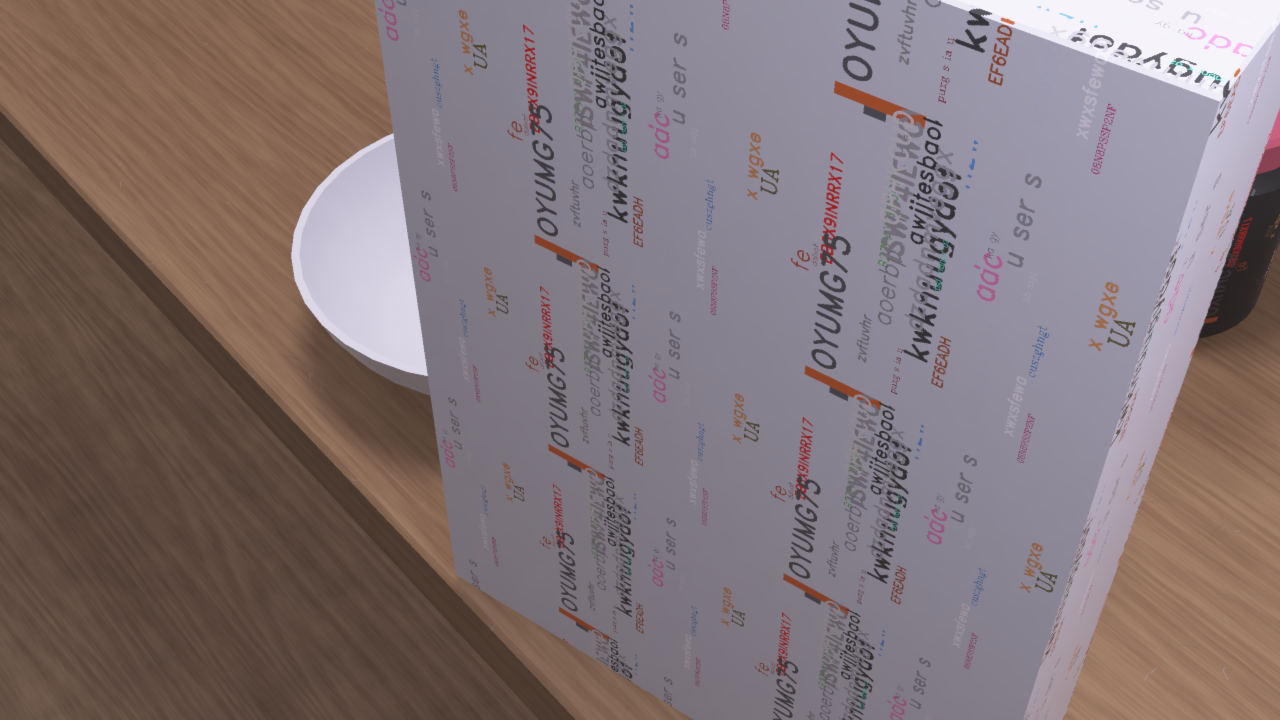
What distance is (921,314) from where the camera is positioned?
331 mm

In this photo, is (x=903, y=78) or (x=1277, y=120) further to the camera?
(x=1277, y=120)

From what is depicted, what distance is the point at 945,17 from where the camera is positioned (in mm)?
283

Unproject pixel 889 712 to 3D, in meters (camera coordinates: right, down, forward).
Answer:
(0.068, 0.096, 0.430)

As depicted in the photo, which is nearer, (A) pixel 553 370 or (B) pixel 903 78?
(B) pixel 903 78

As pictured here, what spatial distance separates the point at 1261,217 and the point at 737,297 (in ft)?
0.964

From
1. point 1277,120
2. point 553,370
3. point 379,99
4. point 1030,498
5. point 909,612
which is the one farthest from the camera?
point 379,99

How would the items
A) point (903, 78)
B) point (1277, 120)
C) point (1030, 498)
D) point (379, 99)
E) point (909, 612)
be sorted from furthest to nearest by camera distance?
point (379, 99) → point (1277, 120) → point (909, 612) → point (1030, 498) → point (903, 78)

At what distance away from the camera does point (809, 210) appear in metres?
0.333

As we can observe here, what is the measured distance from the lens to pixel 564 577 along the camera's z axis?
1.624ft

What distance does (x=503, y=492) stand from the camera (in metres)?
0.486

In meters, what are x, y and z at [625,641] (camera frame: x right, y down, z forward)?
(-0.005, 0.089, 0.496)

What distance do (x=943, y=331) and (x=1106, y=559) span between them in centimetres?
10.5

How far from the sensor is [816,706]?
1.480 ft

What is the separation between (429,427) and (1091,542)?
292mm

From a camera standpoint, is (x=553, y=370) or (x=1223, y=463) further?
(x=1223, y=463)

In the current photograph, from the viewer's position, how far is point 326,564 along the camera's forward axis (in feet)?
5.452

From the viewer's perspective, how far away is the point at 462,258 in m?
0.422

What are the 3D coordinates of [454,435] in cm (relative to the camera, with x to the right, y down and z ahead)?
(-5.7, 2.3, 48.3)

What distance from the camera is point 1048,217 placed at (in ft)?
0.970

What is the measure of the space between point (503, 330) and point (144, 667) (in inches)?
49.99

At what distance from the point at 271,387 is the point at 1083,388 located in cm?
36.8

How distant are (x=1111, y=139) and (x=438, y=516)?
0.335 meters
